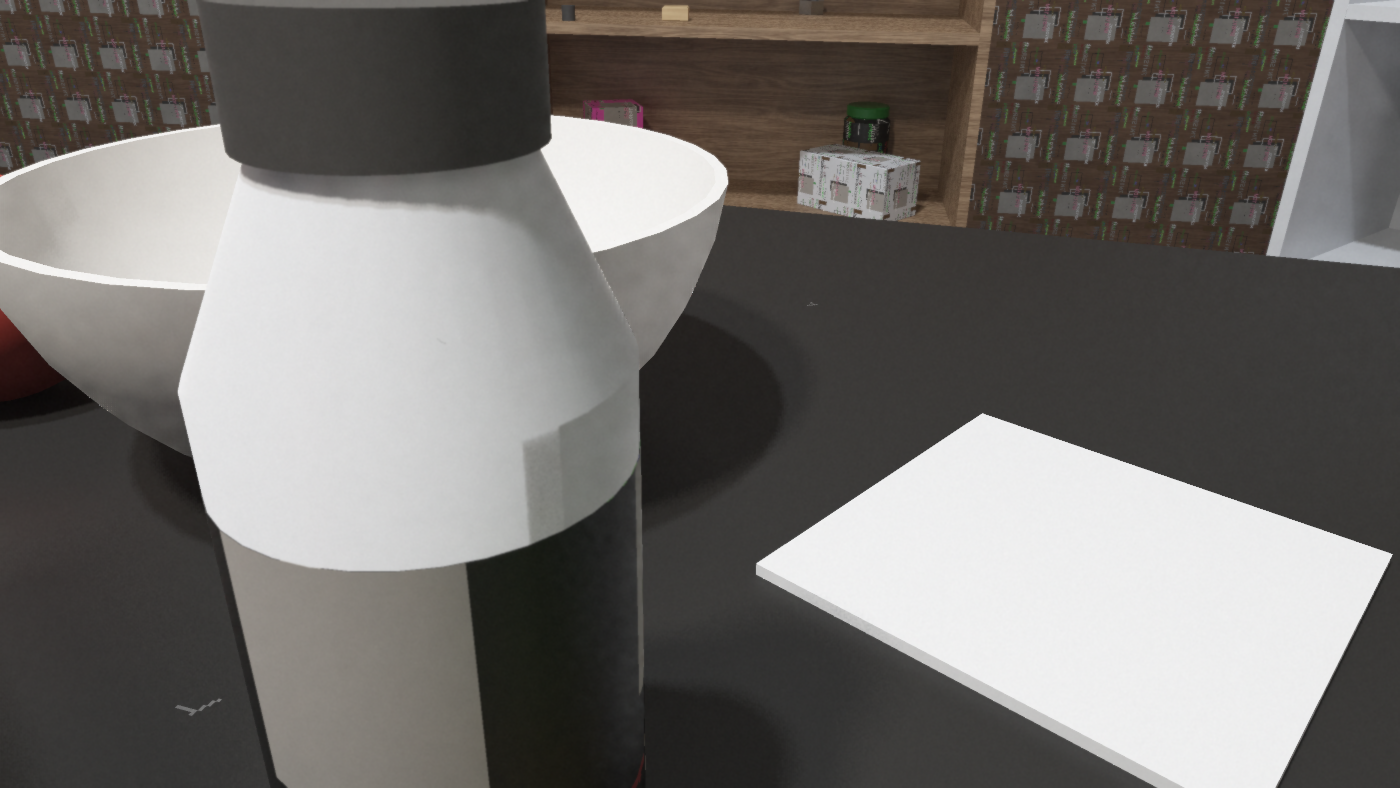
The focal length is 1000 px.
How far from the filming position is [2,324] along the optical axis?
0.810ft

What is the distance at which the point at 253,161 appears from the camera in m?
0.084

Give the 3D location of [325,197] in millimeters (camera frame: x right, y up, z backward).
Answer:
(-32, 17, -84)

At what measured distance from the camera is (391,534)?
0.088 metres

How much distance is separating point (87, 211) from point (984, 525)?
233 millimetres

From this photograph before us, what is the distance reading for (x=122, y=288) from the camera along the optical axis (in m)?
0.165

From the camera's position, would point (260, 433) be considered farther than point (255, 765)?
No

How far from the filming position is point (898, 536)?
214mm

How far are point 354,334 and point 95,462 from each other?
7.88 inches

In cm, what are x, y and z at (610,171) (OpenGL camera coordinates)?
(-2.7, 6.7, -29.8)

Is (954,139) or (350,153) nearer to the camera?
(350,153)

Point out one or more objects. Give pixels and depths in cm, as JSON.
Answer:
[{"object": "tile", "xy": [1096, 600], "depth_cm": 19.5}]

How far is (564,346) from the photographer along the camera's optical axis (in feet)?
0.304

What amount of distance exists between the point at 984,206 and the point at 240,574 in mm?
3321

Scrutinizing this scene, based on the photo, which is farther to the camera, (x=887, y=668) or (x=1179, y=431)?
(x=1179, y=431)

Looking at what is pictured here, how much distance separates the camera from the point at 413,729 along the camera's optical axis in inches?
3.85

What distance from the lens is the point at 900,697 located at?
174mm

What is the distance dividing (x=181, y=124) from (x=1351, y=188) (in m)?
3.532
